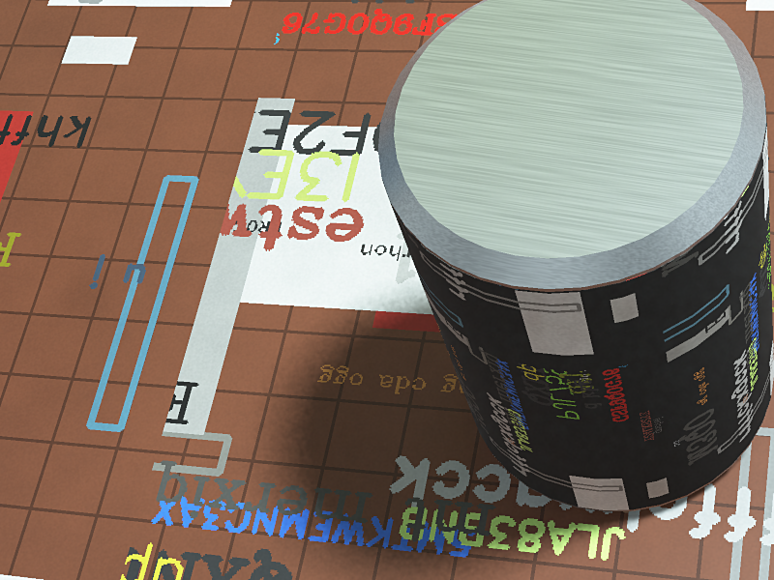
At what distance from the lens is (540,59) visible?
0.308 m

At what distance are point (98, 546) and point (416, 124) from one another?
6.12 inches

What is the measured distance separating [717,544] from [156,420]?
0.147 meters

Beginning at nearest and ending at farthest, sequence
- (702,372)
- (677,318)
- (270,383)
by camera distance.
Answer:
(677,318) < (702,372) < (270,383)

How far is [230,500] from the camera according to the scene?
398mm

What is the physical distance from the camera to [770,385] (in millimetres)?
370

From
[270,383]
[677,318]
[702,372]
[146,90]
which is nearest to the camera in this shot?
[677,318]

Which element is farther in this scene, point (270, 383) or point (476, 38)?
point (270, 383)

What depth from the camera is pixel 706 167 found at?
11.28 inches

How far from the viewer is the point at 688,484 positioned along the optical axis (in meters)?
0.363

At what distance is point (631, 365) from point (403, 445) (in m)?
0.099

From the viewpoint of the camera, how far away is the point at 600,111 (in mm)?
298

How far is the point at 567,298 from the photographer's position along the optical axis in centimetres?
28.7

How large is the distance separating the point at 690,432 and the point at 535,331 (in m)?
0.061

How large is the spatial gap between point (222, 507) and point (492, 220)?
0.140 meters

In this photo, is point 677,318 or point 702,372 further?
point 702,372

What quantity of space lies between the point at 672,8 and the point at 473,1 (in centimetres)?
16.4

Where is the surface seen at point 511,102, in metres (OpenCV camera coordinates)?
(0.024, -0.036, 0.304)

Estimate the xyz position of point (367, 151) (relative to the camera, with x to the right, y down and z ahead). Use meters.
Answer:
(-0.006, -0.039, 0.445)

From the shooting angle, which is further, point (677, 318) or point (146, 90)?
point (146, 90)

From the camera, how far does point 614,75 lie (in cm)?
30.2

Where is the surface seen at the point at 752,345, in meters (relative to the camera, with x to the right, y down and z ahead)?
(0.077, 0.012, 0.336)

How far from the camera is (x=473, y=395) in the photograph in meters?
0.354
